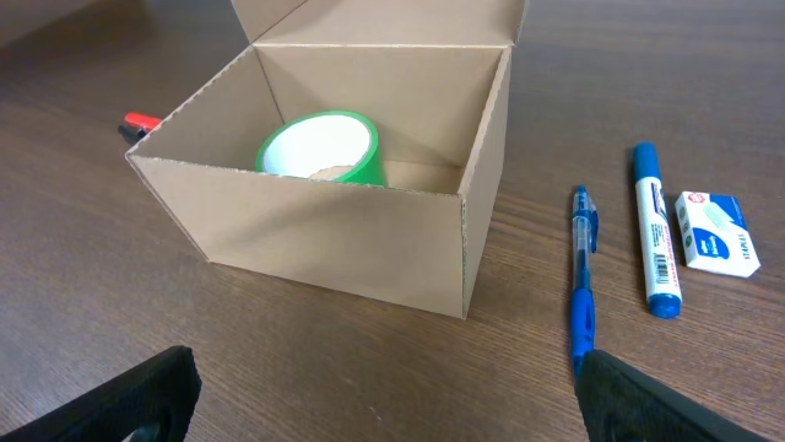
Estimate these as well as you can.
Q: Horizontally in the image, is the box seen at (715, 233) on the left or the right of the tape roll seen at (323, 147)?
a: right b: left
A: a
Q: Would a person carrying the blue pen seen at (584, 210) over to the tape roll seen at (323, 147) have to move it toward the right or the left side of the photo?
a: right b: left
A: b
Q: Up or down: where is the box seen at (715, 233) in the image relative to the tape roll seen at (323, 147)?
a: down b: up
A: a
